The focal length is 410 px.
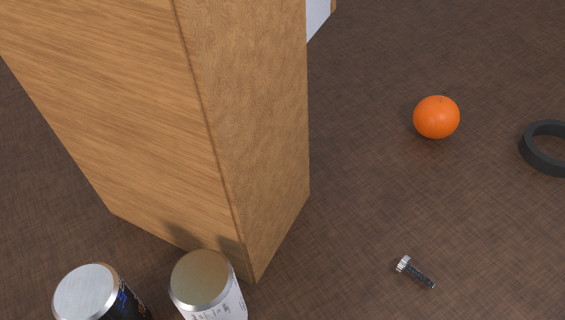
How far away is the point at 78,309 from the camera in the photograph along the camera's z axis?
1.294ft

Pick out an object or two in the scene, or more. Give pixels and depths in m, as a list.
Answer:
- bolt (414, 271): 0.509 m
- can (206, 287): 0.400 m

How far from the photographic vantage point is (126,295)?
0.426m

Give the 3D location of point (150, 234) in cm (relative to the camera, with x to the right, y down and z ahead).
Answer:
(-18.7, 10.6, 58.5)

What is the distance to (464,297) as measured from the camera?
50.0 centimetres

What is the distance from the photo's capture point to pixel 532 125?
0.639 meters

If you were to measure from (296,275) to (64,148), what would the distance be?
1.513 ft

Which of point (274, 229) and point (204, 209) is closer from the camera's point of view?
point (204, 209)

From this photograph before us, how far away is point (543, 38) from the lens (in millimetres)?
817

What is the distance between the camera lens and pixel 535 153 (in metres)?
0.603

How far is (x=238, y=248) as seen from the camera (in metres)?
0.457

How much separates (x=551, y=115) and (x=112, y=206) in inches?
27.91

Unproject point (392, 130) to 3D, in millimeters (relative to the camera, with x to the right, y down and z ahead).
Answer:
(182, -49, 684)

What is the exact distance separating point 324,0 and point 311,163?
263 mm

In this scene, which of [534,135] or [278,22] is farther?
[534,135]

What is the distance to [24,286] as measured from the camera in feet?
1.790

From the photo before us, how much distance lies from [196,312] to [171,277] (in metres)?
0.044

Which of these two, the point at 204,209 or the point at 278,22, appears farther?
the point at 204,209
